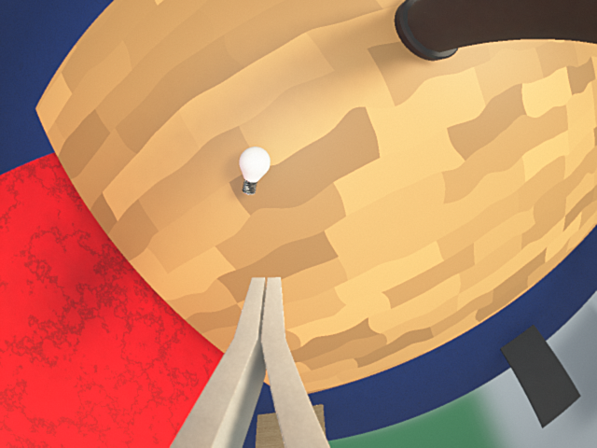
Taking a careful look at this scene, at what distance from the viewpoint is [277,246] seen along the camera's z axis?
34.4 cm

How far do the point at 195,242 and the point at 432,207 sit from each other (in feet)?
1.161

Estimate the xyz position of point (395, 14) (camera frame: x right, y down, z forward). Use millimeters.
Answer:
(117, -251, 199)

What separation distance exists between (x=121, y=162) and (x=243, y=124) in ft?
0.631

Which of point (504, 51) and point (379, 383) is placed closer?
point (504, 51)

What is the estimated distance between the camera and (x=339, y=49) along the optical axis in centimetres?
22.8

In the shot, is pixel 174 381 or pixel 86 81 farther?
pixel 174 381

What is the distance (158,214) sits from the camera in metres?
0.317

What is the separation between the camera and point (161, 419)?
393 millimetres

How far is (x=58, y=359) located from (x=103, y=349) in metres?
0.122

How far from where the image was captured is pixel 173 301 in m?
0.396

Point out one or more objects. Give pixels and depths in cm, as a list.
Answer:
- bulb [253, 167]: 25.7 cm

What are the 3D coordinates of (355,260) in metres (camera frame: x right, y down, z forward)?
(0.087, 0.056, 0.359)

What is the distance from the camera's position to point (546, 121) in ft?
0.805

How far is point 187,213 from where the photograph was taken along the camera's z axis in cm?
31.8

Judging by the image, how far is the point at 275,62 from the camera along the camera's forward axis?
23.5 cm

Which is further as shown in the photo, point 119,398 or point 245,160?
point 119,398

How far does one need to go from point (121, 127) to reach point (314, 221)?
30.5 cm
